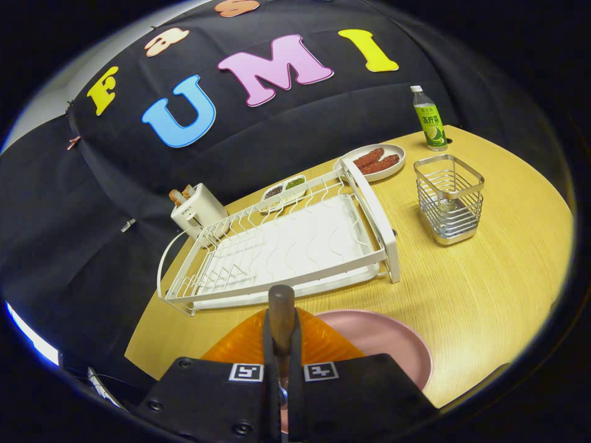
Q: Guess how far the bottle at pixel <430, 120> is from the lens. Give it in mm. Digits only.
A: 351
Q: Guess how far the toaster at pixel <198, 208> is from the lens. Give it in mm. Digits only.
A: 512
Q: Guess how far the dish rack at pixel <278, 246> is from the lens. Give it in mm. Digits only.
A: 405
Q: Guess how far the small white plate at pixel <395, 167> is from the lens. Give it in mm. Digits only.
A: 407
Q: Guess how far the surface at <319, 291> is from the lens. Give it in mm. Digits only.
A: 269
